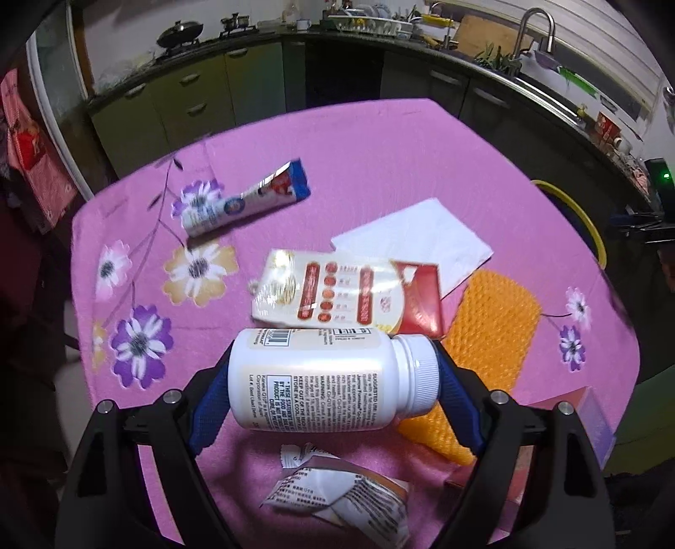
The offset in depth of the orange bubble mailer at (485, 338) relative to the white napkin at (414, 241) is -2.7 inches.
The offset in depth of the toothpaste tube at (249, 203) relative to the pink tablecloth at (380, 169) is -2.4 inches.
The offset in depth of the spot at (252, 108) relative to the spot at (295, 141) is 44.6 inches.
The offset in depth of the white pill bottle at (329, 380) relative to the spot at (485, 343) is -2.5 inches.
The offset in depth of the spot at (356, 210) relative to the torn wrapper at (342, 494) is 5.9 inches.
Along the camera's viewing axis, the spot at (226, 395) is 3.5 inches out.
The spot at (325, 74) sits 43.3 inches from the camera.
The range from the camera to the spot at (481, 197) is 10.5 inches.
